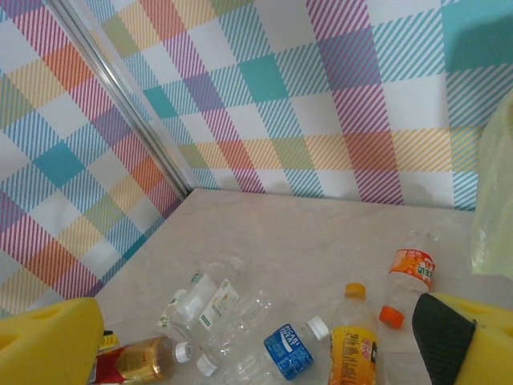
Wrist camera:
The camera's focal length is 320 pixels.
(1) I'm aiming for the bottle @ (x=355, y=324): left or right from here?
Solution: Should be right.
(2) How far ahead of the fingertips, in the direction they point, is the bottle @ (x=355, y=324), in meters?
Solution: It's 0.232 meters.
